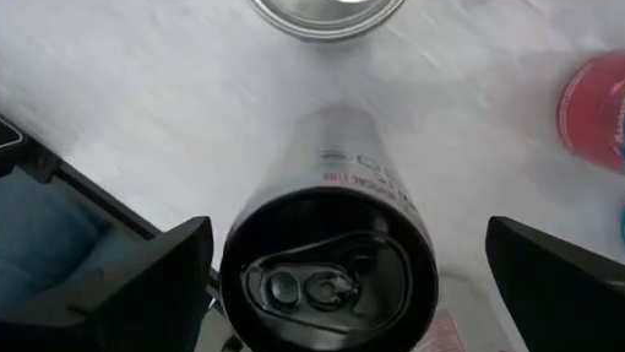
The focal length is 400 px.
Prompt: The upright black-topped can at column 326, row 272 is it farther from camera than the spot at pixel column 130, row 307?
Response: Yep

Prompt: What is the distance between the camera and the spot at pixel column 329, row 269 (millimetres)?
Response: I'd say 97 mm.

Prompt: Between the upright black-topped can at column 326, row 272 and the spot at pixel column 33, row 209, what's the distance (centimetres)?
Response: Approximately 46.7 cm.

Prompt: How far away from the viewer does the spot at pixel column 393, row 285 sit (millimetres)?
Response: Maybe 99 mm.

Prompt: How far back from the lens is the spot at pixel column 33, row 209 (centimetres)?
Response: 44.4 cm, roughly.

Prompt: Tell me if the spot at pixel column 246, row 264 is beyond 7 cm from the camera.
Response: Yep

